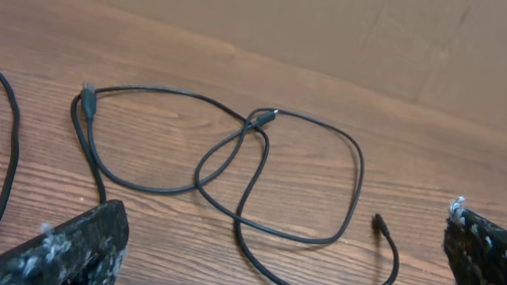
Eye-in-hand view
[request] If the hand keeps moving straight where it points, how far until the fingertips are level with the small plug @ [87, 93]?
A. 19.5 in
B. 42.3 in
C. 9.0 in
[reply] C
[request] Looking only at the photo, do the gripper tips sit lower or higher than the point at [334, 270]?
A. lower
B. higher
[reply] B
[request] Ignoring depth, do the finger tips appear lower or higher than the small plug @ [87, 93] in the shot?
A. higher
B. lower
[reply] B
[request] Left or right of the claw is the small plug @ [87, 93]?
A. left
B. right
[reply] A
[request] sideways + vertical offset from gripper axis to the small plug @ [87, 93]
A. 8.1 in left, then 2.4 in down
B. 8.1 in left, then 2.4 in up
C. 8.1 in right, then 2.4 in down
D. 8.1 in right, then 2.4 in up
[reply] A
